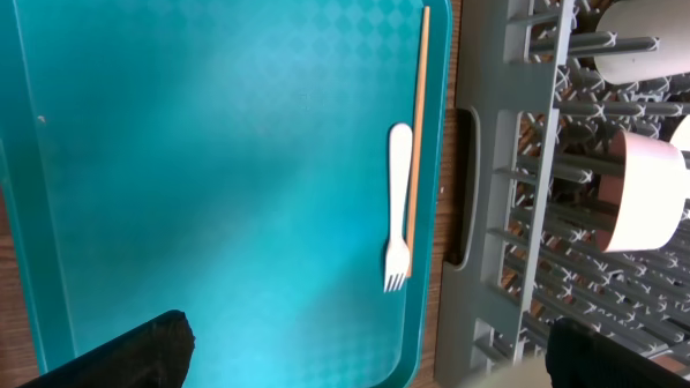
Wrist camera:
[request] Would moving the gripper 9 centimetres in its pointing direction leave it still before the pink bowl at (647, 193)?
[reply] Yep.
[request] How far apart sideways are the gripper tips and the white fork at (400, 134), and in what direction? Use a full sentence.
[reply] Seen from the wrist camera, the white fork is offset from the fingertips by 2.6 centimetres right.
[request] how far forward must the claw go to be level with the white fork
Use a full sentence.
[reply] The remaining forward travel before the fingers are even with the white fork is 24.3 centimetres.
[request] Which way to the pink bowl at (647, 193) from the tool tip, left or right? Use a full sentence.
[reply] The lateral correction needed for the pink bowl at (647, 193) is to the right.
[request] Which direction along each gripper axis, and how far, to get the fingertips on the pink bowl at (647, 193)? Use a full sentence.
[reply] The fingertips will meet the pink bowl at (647, 193) after a gripper-frame move of 23.4 centimetres right, 6.1 centimetres down and 21.3 centimetres forward.
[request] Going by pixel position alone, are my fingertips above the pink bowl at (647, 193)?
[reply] Nope.
